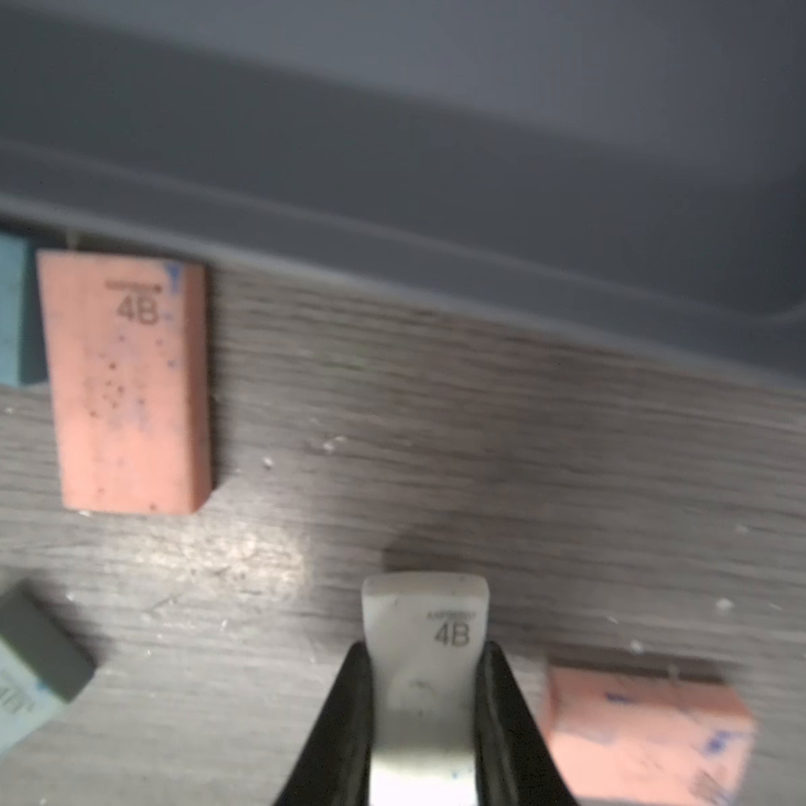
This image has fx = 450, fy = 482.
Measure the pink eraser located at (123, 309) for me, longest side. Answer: about 4.3 cm
